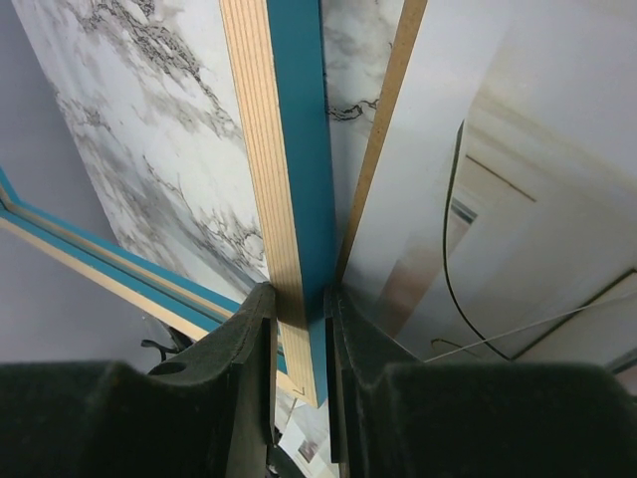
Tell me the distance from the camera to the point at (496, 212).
84 mm.
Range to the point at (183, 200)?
251 mm.
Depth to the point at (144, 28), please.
182 mm.
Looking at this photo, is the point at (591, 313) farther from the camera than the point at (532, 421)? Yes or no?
Yes.
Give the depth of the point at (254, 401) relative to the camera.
94 mm.
